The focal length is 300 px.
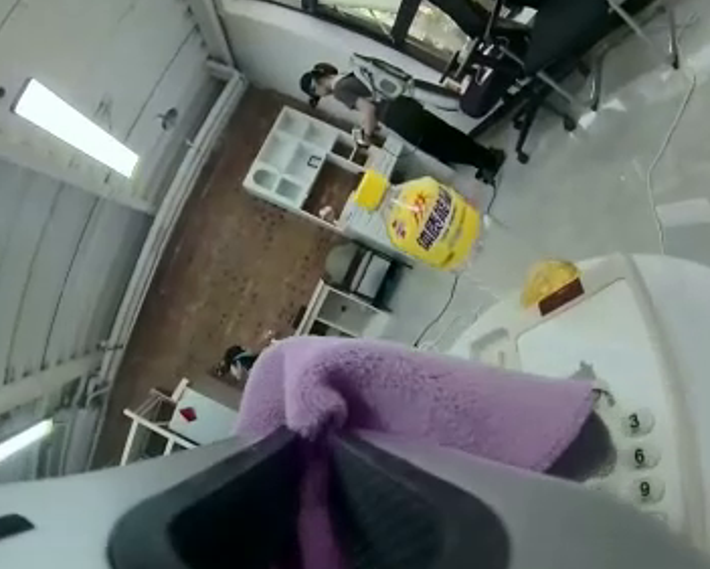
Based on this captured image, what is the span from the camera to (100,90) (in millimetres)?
1575

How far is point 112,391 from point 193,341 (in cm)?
138.8

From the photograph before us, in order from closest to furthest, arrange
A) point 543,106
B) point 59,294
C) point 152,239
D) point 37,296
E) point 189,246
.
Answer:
point 543,106, point 37,296, point 59,294, point 152,239, point 189,246

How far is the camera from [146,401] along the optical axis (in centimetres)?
287.8

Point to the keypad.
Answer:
(636, 458)

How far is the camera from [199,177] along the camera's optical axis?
125.14 inches

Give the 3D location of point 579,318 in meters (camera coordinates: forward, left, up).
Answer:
(0.188, -0.153, -0.023)

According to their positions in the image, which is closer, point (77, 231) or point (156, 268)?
point (77, 231)

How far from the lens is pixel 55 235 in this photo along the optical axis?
1.78m

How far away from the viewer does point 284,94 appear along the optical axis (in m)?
3.31

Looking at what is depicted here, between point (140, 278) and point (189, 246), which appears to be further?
point (189, 246)

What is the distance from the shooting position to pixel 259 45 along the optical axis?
251.6cm

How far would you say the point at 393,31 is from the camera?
215.0 cm

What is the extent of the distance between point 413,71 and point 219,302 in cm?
308.8

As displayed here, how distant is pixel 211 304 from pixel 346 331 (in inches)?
63.24

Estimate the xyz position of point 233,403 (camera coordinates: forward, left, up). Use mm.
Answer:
(2853, 1219, -1238)

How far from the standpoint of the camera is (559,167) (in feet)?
4.52

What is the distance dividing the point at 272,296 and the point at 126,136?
2.22m
